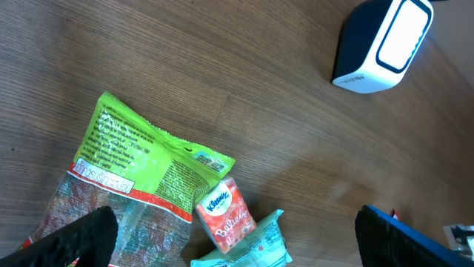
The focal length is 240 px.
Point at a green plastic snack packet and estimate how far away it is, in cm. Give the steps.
Pixel: (144, 173)
Endpoints: (69, 170), (190, 231)
Apparent size = sqrt((190 - 69)**2 + (231 - 170)**2) = 136 px
True size ~ 11.8 cm
Depth = focal length * true size / apparent size = 240 * 11.8 / 136 = 20.8 cm
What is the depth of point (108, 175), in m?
0.200
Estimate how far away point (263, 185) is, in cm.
32.0
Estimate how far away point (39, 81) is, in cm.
20.0
